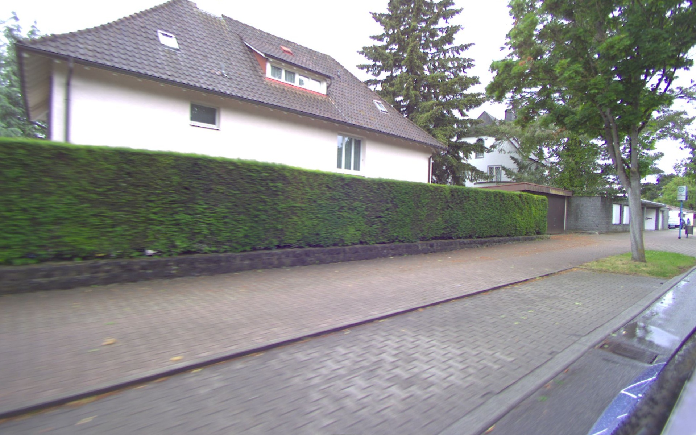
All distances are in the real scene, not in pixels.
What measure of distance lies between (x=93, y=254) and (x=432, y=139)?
17.6m

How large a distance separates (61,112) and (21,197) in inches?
239

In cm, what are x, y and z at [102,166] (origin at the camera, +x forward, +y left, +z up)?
(572, 384, 71)

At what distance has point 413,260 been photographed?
365 inches

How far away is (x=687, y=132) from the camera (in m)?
18.4

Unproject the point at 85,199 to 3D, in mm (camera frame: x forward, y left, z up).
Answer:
(5626, 4038, 215)

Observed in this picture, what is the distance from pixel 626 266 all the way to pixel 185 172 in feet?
35.7

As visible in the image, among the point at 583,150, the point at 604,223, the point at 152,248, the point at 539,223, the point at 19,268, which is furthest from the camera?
the point at 583,150

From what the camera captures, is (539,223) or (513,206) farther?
(539,223)

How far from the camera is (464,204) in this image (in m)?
12.6

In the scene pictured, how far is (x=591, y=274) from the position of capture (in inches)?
333

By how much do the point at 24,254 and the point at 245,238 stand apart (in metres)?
3.38

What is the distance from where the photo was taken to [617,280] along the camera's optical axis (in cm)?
807

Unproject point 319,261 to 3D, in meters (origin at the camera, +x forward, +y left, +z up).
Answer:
(8.41, 0.55, -1.09)

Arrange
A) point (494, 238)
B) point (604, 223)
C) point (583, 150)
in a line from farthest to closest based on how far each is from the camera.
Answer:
point (583, 150) > point (604, 223) > point (494, 238)

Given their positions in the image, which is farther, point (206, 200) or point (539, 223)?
point (539, 223)

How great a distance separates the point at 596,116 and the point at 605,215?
620 inches

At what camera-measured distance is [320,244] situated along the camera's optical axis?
8.75 m

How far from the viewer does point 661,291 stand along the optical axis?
691cm

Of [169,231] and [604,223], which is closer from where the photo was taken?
[169,231]

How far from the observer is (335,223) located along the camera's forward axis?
8.84 meters

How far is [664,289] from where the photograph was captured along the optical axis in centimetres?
712

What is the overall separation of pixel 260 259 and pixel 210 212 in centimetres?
136
